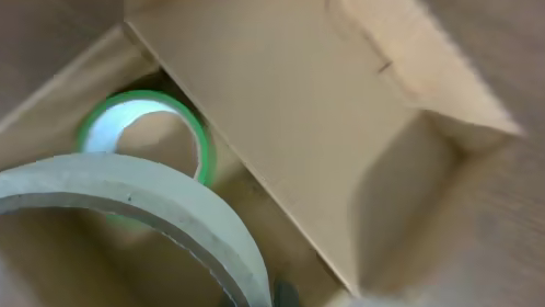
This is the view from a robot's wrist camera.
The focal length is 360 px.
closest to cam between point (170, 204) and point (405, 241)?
point (170, 204)
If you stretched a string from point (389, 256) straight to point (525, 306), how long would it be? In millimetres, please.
128 millimetres
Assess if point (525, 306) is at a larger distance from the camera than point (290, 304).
yes
